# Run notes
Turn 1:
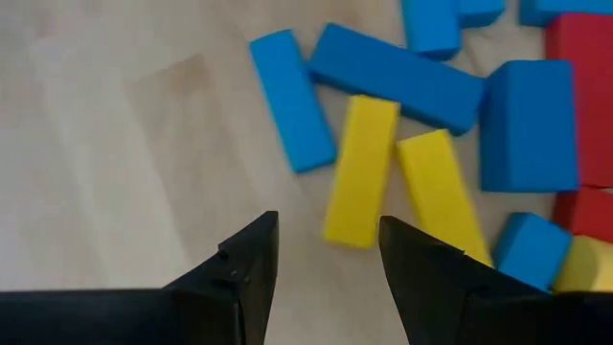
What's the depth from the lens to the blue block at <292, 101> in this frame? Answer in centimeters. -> 15.9 cm
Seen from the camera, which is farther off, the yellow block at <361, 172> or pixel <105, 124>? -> pixel <105, 124>
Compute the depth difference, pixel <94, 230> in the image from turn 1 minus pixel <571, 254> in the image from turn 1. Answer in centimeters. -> 2.7 cm
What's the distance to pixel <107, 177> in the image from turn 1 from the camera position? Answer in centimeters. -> 17.3 cm
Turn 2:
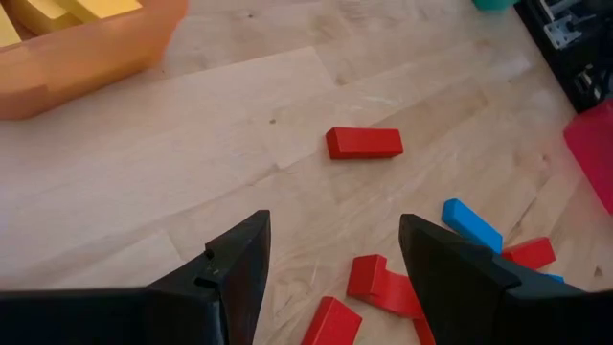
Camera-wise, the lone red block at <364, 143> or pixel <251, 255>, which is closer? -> pixel <251, 255>
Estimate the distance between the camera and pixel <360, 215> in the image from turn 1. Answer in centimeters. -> 15.0 cm
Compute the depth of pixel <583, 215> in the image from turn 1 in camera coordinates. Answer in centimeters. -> 14.3 cm
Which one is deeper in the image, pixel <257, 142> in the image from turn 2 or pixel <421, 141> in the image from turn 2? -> pixel <421, 141> in the image from turn 2
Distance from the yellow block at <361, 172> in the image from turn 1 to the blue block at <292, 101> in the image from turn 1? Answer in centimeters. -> 5.0 cm
